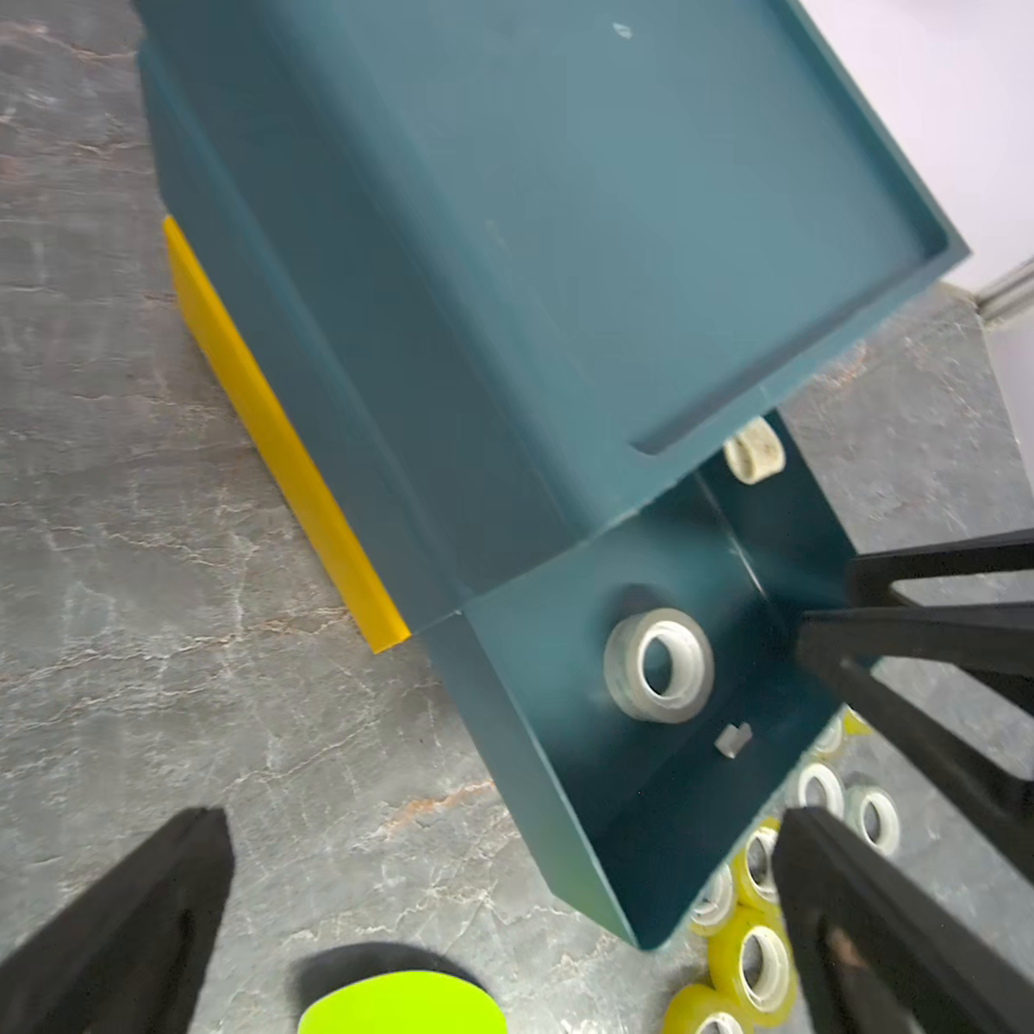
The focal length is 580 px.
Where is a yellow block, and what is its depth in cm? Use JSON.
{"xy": [246, 385], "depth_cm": 26.2}
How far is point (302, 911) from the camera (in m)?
0.259
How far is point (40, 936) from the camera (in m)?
0.069
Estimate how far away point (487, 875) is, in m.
0.294
